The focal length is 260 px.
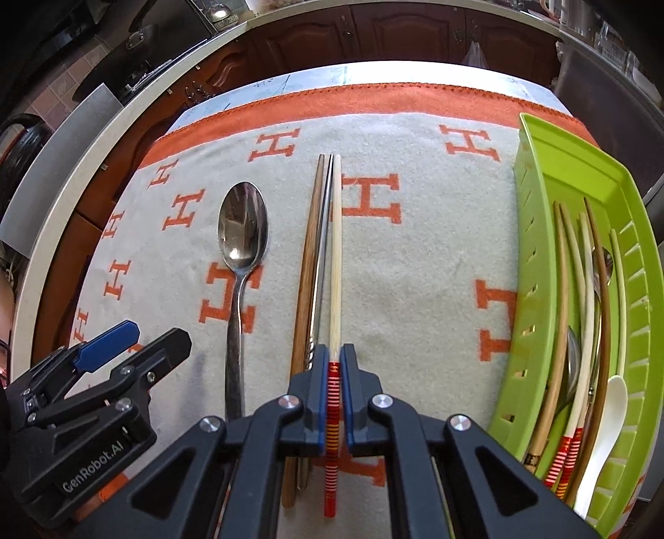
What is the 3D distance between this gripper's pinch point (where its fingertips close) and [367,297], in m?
0.036

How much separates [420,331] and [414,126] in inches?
6.79

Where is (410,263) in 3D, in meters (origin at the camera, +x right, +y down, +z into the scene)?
(0.044, -0.013, 0.139)

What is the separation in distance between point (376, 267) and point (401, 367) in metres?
0.057

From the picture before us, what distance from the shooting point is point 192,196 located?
0.694 ft

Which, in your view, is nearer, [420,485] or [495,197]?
[420,485]

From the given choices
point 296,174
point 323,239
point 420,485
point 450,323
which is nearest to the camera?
point 420,485

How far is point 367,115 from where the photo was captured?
199 millimetres

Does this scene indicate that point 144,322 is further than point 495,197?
Yes

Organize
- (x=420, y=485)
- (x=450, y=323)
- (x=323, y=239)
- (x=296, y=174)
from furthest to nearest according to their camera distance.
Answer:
(x=296, y=174) > (x=323, y=239) > (x=450, y=323) > (x=420, y=485)

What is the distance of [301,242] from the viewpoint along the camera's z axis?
16.0cm

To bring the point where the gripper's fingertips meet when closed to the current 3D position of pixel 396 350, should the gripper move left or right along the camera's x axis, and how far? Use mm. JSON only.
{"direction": "right", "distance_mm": 31}

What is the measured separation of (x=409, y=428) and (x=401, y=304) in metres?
0.077

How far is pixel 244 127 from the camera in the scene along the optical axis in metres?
0.239

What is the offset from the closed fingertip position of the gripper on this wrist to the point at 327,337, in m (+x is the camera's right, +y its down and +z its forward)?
(-0.004, -0.009, 0.005)

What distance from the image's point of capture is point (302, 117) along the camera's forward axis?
0.717 ft

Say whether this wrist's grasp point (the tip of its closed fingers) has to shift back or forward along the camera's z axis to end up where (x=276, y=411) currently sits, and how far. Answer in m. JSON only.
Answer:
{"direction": "back", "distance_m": 0.058}

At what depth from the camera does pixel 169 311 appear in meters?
0.167

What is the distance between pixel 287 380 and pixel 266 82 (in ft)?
1.381

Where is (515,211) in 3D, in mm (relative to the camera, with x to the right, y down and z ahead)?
(124, -51, 134)

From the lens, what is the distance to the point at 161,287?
17.8 cm

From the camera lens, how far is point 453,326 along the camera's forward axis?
0.121 metres

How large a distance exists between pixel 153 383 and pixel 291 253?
0.366ft

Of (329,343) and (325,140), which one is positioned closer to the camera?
(329,343)

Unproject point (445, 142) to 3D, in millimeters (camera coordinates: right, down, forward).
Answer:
(92, -117, 167)

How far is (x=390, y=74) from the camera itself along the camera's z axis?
0.772ft

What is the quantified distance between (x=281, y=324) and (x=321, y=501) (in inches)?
4.19
